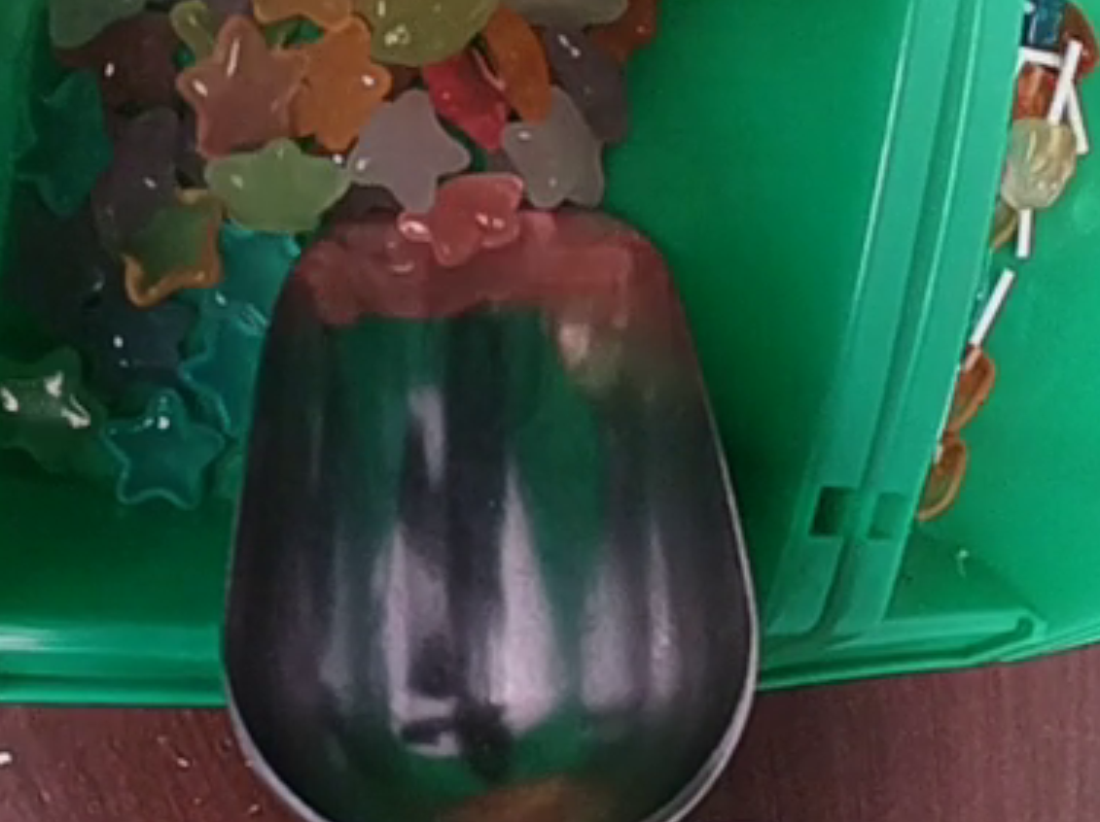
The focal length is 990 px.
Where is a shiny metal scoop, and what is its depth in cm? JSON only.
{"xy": [494, 616], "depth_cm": 9.5}
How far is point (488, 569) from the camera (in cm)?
9.7
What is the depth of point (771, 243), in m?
0.13
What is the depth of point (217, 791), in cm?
19.4
